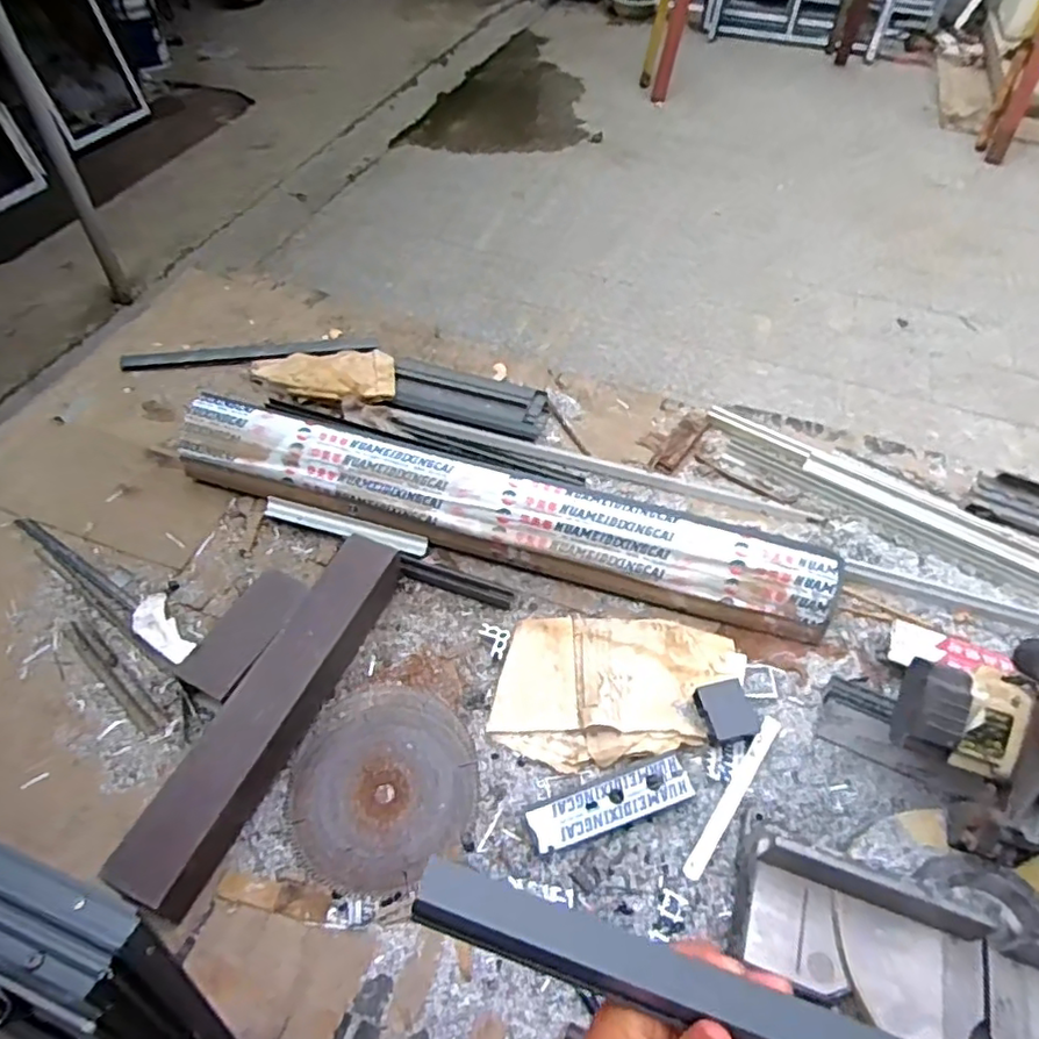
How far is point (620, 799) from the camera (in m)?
0.869
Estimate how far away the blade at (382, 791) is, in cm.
91.4
